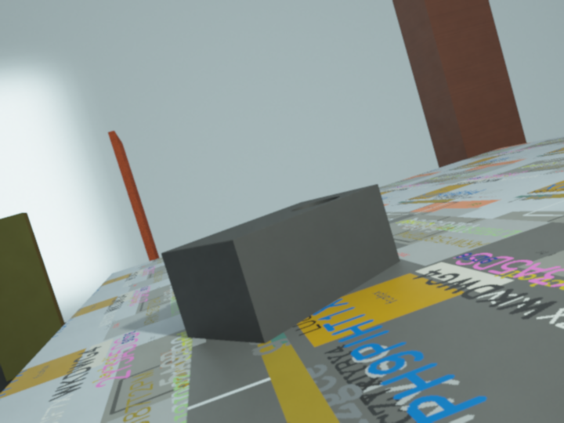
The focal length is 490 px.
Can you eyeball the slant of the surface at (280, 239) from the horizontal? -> Approximately 90°.
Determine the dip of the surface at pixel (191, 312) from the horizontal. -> Approximately 90°.
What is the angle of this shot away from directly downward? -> Approximately 86°.
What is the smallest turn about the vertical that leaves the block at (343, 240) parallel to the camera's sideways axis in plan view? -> Approximately 44°.
